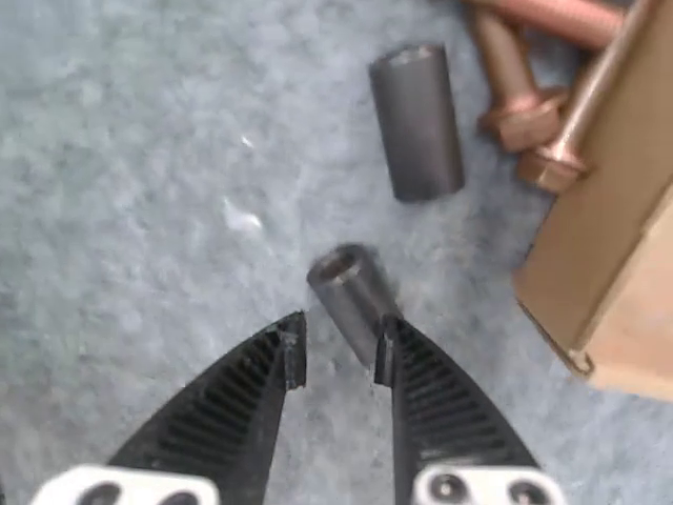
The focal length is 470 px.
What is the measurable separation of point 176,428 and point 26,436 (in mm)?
95

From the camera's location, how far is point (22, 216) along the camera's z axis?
12.3cm

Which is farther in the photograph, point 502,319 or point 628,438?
point 628,438

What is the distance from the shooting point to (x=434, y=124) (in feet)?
0.41

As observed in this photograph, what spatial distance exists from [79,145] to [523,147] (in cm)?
11.7

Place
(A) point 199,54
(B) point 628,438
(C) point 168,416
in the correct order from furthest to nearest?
(B) point 628,438, (A) point 199,54, (C) point 168,416

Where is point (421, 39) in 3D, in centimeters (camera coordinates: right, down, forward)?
(1.9, -5.5, 12.2)

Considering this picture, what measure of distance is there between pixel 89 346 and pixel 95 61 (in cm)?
7.8

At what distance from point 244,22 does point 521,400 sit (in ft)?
0.48

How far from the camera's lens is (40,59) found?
110mm

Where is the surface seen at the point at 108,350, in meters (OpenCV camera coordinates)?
(-0.070, 0.029, 0.140)

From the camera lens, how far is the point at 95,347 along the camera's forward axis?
0.14 meters

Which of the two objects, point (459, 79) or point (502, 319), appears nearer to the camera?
point (459, 79)

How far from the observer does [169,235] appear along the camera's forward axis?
0.13 m

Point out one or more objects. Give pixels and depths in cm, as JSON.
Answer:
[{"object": "loose sleeve", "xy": [347, 288], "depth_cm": 13.9}]

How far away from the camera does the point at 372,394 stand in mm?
160

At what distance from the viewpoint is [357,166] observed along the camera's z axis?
130 mm

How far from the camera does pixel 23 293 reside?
0.13m
